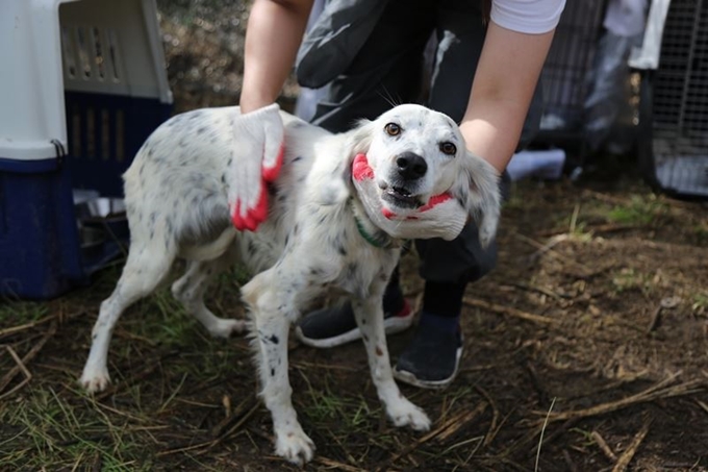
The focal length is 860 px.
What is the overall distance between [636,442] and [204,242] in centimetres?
154

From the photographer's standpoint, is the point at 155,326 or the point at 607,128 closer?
the point at 155,326

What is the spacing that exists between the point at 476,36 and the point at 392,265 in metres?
0.76

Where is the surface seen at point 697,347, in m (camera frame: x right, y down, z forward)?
(1.30, 0.42, 3.27)

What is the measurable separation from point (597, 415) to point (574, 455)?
0.78 ft

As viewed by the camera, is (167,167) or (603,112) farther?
(603,112)

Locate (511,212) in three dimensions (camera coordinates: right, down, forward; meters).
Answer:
(0.83, -0.13, 4.54)

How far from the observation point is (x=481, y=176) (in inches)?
88.4

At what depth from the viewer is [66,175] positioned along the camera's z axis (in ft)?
10.3

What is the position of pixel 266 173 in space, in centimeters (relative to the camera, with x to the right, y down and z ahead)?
(-26, -18, 252)

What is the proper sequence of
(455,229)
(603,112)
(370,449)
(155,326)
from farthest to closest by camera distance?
1. (603,112)
2. (155,326)
3. (370,449)
4. (455,229)

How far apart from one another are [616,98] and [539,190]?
78cm

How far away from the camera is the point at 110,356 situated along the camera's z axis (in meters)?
3.05

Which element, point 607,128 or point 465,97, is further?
point 607,128

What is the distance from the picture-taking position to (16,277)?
127 inches

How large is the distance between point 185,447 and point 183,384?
0.38 meters

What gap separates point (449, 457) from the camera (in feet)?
8.68

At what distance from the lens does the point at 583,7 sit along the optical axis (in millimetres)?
4965

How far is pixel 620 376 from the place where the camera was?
310 centimetres

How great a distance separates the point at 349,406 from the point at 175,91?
10.7 ft

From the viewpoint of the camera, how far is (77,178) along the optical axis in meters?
4.00

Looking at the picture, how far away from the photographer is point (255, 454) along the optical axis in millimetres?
2578

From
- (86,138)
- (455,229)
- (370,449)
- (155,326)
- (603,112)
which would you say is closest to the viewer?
(455,229)
